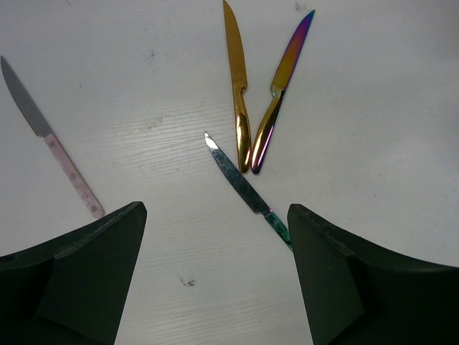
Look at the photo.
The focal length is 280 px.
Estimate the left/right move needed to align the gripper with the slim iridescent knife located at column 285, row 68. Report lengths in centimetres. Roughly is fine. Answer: right by 8
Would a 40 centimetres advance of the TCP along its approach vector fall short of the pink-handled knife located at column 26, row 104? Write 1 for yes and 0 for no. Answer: 0
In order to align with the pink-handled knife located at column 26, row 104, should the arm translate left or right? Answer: left
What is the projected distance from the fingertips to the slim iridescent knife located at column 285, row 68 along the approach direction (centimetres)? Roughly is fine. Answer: 23
